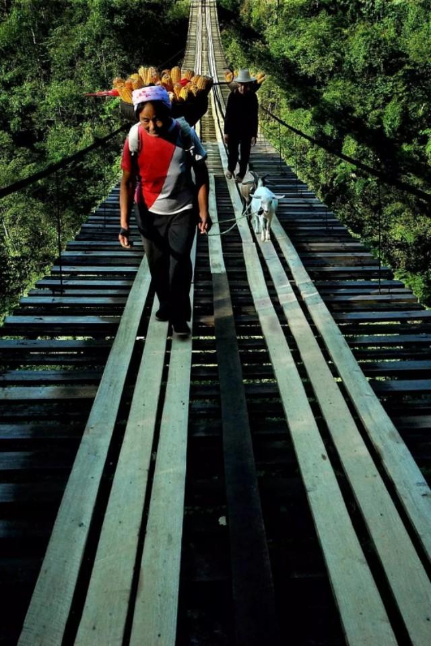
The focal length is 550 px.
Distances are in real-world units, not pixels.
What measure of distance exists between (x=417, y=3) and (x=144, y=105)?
33.4 meters

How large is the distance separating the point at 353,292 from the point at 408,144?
71.7 feet

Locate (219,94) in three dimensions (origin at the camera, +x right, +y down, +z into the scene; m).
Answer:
(0.12, -7.58, 18.38)

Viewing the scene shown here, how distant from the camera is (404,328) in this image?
3.80 meters

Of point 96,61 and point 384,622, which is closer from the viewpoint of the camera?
point 384,622

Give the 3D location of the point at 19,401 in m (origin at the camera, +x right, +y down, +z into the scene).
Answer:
(-1.01, 0.40, 2.85)

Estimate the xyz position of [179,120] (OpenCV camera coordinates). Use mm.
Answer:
(-193, -1083, 2969)

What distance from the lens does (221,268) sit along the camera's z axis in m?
4.80

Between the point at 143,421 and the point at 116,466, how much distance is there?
32cm

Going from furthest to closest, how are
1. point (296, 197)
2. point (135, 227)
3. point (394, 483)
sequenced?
1. point (296, 197)
2. point (135, 227)
3. point (394, 483)

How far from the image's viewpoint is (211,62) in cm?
2519

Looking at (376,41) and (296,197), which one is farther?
(376,41)

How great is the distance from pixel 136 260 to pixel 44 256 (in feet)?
59.7

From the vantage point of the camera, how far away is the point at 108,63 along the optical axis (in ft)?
99.9

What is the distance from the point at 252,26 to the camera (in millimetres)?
38438

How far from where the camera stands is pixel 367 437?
2588mm

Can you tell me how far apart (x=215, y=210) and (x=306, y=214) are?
3.67 ft

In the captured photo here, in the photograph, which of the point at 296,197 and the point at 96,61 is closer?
the point at 296,197

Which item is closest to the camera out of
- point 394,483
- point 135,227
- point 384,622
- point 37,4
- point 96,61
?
point 384,622

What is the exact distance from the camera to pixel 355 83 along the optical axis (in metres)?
25.3

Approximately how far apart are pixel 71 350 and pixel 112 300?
843 mm

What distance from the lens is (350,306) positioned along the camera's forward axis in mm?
4105

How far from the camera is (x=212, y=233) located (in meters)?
5.84
